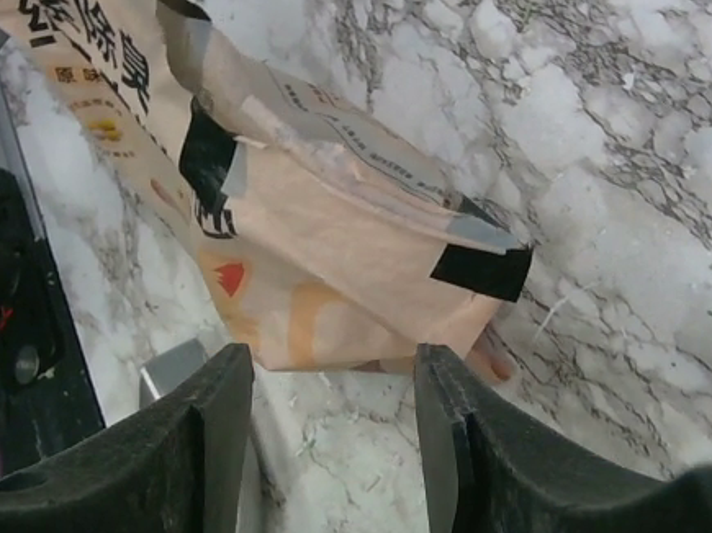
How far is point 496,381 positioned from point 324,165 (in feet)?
0.557

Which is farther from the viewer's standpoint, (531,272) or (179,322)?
(179,322)

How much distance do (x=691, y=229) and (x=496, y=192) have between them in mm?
95

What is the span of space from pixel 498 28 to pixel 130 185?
11.57 inches

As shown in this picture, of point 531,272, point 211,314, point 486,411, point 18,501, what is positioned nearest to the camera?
point 18,501

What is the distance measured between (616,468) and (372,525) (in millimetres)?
283

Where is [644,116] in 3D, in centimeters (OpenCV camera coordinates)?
(13.7, -7.1, 30.4)

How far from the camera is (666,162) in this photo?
0.967 ft

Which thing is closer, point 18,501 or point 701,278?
point 18,501

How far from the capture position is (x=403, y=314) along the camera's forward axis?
20.7 cm

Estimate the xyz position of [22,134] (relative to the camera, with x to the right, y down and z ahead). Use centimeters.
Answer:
(-30.4, -12.0, 58.8)

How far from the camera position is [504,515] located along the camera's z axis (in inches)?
2.48

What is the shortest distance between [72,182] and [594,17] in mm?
415

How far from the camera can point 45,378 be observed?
1.641 ft

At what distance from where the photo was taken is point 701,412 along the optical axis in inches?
10.54

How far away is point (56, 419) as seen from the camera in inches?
19.12

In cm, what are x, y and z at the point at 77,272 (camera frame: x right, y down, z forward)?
(-21.8, 0.4, 50.6)

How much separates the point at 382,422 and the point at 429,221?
0.180m

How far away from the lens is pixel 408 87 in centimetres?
37.7

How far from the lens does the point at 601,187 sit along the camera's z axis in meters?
0.308

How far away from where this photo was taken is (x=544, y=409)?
302mm

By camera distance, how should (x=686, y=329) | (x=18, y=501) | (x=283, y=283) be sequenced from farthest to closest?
(x=686, y=329) > (x=283, y=283) > (x=18, y=501)

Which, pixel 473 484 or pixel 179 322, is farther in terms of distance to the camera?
pixel 179 322
